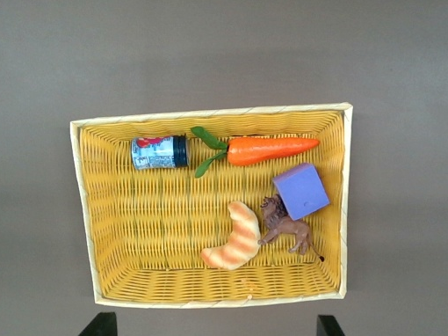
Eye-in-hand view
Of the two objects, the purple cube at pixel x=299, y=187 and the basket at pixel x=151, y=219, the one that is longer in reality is the basket.
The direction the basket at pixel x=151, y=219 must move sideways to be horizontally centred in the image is right.
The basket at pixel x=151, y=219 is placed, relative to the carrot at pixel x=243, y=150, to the left in this shot.
